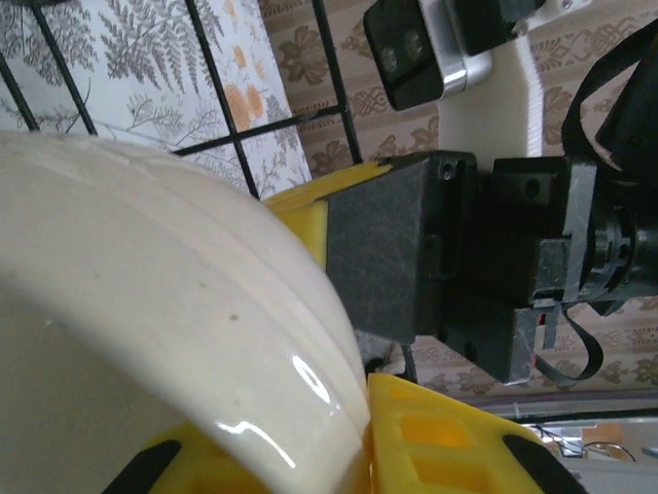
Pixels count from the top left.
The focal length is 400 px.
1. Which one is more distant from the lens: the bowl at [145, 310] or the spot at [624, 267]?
spot at [624, 267]
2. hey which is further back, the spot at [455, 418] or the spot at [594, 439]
spot at [594, 439]
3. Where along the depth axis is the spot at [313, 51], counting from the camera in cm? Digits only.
48.7
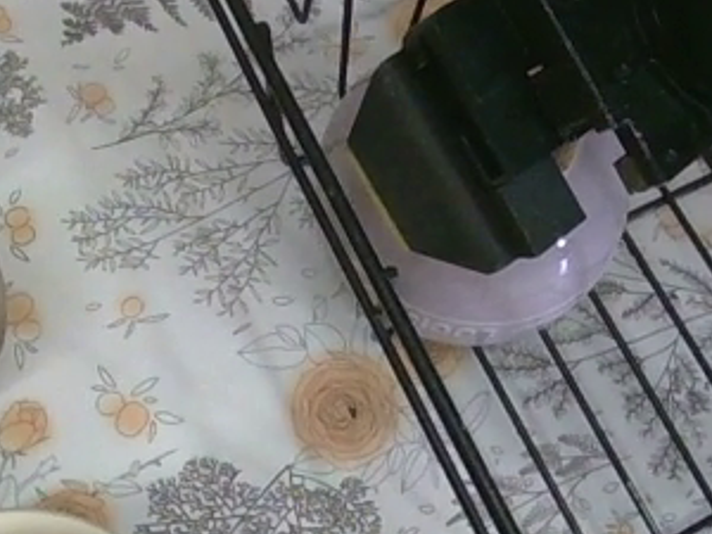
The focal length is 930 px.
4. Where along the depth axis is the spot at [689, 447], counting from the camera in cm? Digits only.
36.4
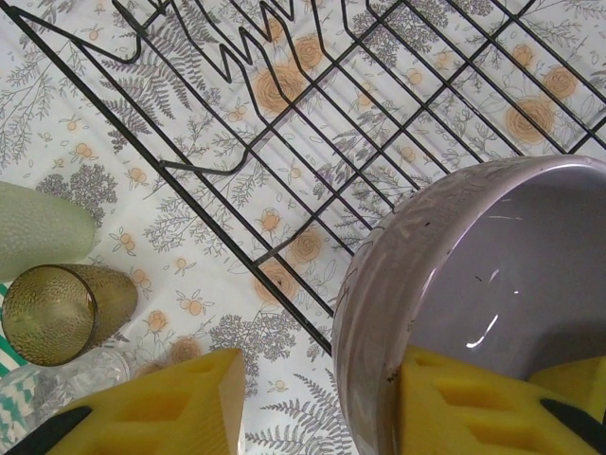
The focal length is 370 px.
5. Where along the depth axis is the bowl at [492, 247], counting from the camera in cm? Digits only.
14.2
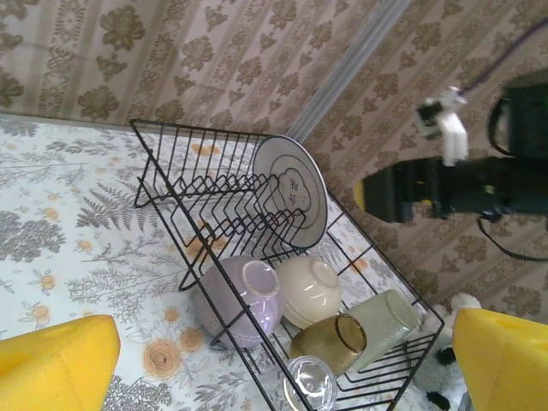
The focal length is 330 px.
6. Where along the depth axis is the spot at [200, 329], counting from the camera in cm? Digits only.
41.0
